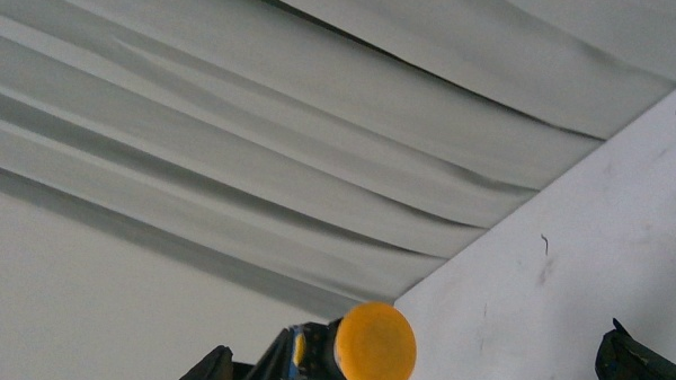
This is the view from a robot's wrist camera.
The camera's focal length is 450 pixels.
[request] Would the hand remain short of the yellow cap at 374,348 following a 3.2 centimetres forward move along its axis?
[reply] yep
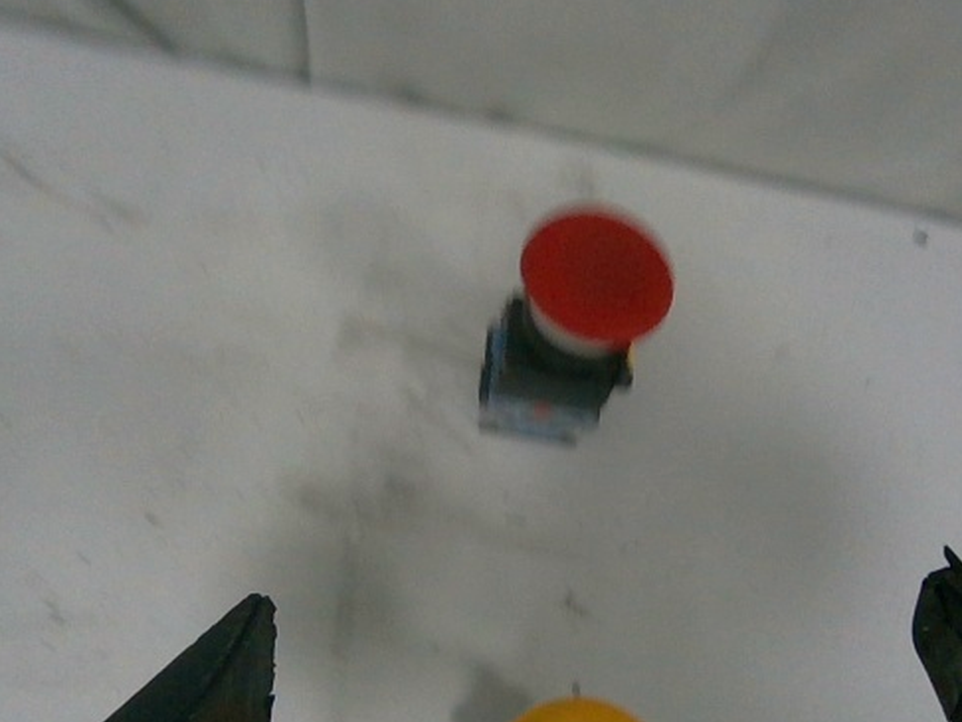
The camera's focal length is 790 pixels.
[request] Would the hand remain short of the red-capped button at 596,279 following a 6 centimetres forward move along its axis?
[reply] yep
